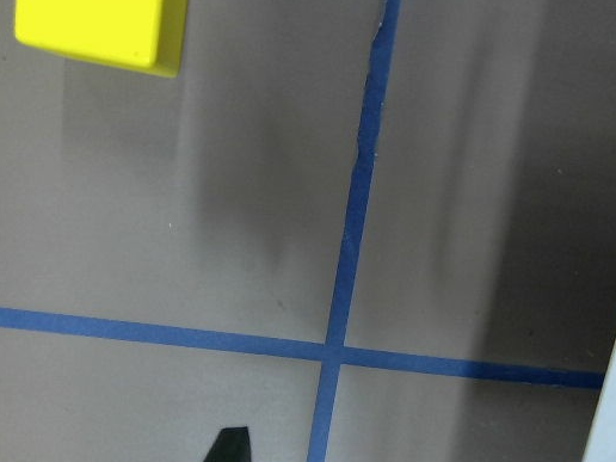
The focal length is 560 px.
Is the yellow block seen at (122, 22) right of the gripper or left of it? Left.
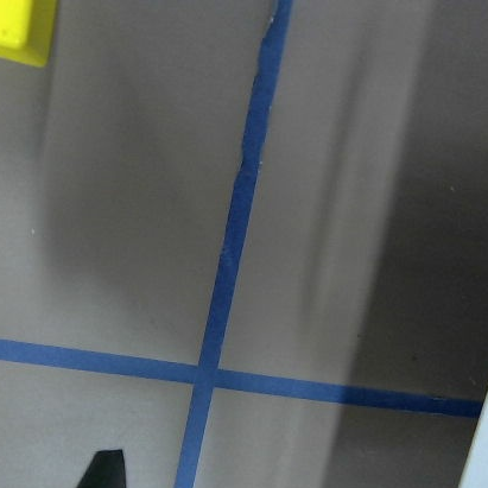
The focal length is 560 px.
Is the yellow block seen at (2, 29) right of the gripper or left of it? Left.
